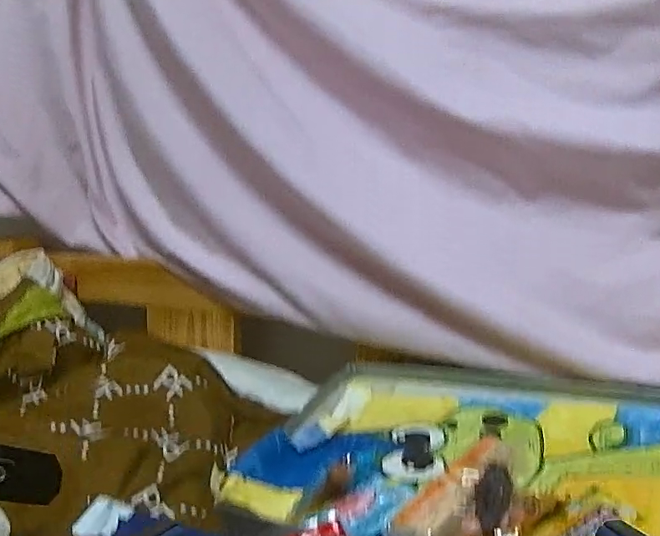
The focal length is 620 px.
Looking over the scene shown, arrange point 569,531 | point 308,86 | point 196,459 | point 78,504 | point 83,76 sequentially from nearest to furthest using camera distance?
point 569,531 → point 78,504 → point 196,459 → point 308,86 → point 83,76

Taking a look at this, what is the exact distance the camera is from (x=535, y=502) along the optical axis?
40.8cm

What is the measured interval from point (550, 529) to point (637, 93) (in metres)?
0.450

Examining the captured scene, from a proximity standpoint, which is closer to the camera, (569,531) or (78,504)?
(569,531)

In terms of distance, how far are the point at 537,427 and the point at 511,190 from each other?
0.241 meters

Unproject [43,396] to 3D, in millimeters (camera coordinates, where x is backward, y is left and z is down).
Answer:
(-562, 286, 116)

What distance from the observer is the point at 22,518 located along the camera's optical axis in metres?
0.400

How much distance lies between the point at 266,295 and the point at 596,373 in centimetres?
34.5

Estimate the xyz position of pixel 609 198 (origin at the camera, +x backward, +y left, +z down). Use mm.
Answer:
(-587, -279, -79)

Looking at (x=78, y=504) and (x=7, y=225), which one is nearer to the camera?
(x=78, y=504)

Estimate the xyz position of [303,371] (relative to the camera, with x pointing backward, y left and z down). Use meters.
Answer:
(-0.713, 0.031, 0.118)

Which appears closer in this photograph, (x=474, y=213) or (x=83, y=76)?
(x=474, y=213)

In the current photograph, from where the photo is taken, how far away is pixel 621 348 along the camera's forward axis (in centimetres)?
54.7

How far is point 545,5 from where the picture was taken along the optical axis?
1.971 ft

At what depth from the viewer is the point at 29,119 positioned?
763 millimetres

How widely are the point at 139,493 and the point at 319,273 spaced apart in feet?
0.918

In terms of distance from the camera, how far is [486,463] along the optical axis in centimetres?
45.0

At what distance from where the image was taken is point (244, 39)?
2.237ft

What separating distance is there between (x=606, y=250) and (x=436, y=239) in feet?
0.570

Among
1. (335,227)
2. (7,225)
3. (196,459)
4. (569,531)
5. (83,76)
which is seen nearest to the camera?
(569,531)

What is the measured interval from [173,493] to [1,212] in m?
0.499

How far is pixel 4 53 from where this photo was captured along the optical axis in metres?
0.739

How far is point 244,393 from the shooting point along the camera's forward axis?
643 mm
